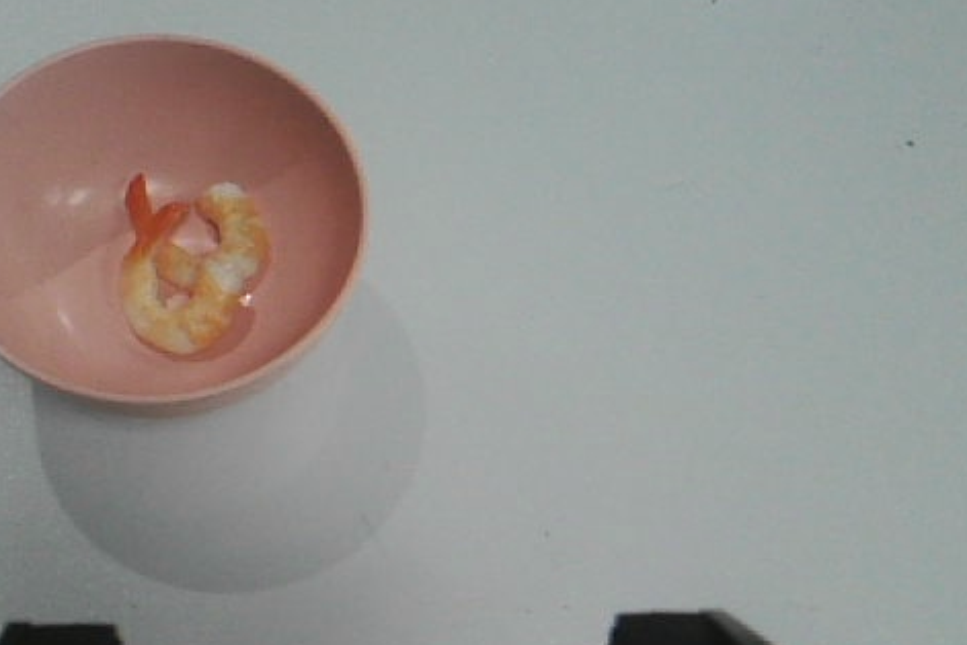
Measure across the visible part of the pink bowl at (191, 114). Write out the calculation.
Real span ≈ 12.5 cm
Edges: (111, 399), (185, 39)
Apparent span = sqrt((185 - 111)^2 + (399 - 39)^2) = 368 px
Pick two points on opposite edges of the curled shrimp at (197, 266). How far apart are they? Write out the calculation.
Real span ≈ 4.8 cm
Edges: (124, 263), (257, 270)
Apparent span = sqrt((257 - 124)^2 + (270 - 263)^2) = 133 px
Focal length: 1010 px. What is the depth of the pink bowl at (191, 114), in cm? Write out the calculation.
Distance = focal length * real span / apparent span = 1010 * 12.5 / 368 = 34.3 cm
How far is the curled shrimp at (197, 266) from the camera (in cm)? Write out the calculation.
Distance = focal length * real span / apparent span = 1010 * 4.8 / 133 = 36.5 cm
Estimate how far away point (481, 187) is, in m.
0.401
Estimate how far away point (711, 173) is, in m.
0.411
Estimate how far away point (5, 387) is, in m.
0.356
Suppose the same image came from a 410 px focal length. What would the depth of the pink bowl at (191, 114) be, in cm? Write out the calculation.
Distance = focal length * real span / apparent span = 410 * 12.5 / 368 = 13.9 cm
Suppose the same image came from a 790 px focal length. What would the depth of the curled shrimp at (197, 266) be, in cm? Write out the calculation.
Distance = focal length * real span / apparent span = 790 * 4.8 / 133 = 28.5 cm
